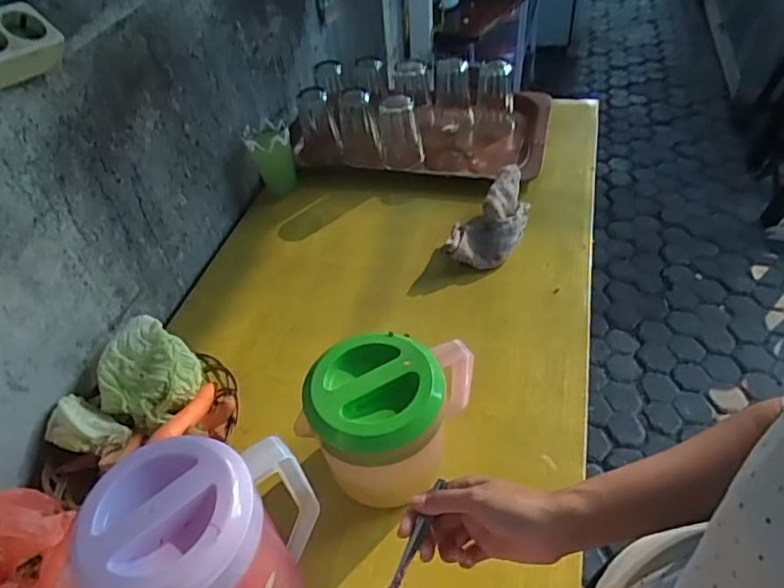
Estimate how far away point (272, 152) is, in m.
0.981
